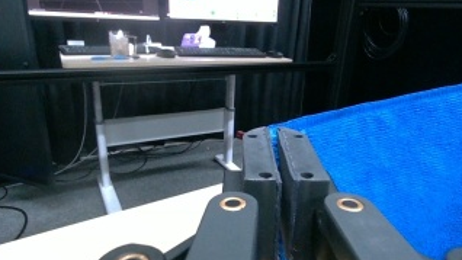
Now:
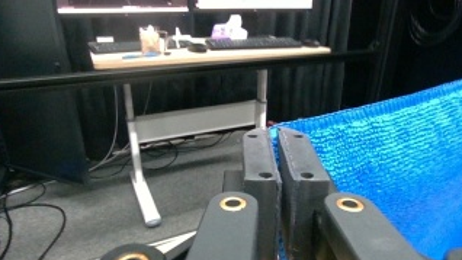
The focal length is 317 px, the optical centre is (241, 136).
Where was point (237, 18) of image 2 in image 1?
[206, 28]
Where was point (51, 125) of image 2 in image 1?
[17, 125]
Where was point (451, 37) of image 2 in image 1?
[397, 51]
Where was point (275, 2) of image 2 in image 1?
[243, 15]
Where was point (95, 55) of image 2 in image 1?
[64, 56]
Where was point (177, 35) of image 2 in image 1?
[148, 42]
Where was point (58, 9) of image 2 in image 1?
[29, 10]
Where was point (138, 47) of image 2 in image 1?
[108, 50]
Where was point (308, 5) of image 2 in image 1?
[273, 19]
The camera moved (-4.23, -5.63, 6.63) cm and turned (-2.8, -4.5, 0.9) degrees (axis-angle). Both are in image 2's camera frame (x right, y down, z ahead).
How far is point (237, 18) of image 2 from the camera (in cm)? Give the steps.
Same point in image 1: (206, 28)
Lens distortion: small
With the camera's turn undone = (206, 28) rotated by (2.8, 4.5, -0.9) degrees = (229, 11)
Shift in x = 229 - 237 = -8 px, too small to triangulate
Estimated depth ≈ 152.7 cm
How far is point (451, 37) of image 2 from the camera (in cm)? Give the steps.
Same point in image 1: (397, 51)
Lens distortion: small
With the camera's turn undone = (397, 51) rotated by (2.8, 4.5, -0.9) degrees = (430, 27)
Shift in x = 430 - 451 = -21 px
Pixels from centre = 430 - 241 = 189 px
Depth = (focal length * move right - pixels from centre * move ahead) / shift = (317 * (-4.23) - 189 * 6.63) / (-21) = (-1340.91 - 1253.07) / (-21) = -2593.98 / (-21) = 123.5 cm
